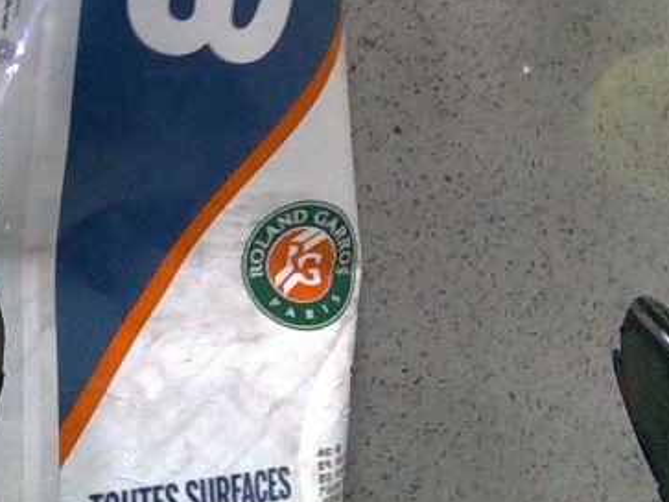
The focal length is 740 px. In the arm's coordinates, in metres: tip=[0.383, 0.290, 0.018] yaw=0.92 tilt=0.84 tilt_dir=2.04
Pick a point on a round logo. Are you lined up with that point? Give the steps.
Round logo: at (303, 250)
Where the gripper would land, going straight down: (186, 309)
Error right in the picture ≈ 0.025 m
Error up in the picture ≈ 0.012 m
Picture right, in the arm's axes = (cos(yaw), sin(yaw)) = (cos(0.92), sin(0.92)) = (0.606, 0.796)
Picture up, in the arm's axes = (-sin(yaw), cos(yaw)) = (-0.796, 0.606)
Move = error right · picture right + error up · picture up = 0.025 · (0.606, 0.796) + 0.012 · (-0.796, 0.606) = (0.006, 0.027) m
Goal = tip + move = (0.383, 0.290) + (0.006, 0.027) = (0.389, 0.317) m
Distance to move = √(0.006² + 0.027²) = 0.028 m
Lined up (within 0.02 m)? 0.028 ≥ 0.02, so no
